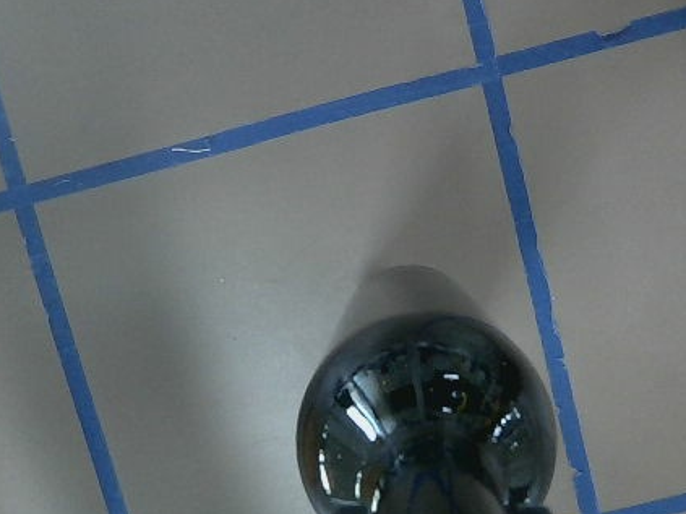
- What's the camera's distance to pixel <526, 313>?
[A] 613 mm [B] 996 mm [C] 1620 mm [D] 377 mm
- [D] 377 mm
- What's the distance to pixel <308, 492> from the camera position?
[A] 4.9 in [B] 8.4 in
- [B] 8.4 in
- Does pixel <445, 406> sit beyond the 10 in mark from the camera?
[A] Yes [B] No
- [B] No
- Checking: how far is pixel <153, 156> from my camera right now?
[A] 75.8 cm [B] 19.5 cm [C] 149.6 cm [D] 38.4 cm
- [D] 38.4 cm
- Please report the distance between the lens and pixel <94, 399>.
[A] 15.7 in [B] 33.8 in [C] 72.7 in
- [A] 15.7 in
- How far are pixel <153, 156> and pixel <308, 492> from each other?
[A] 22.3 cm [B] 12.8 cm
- [A] 22.3 cm
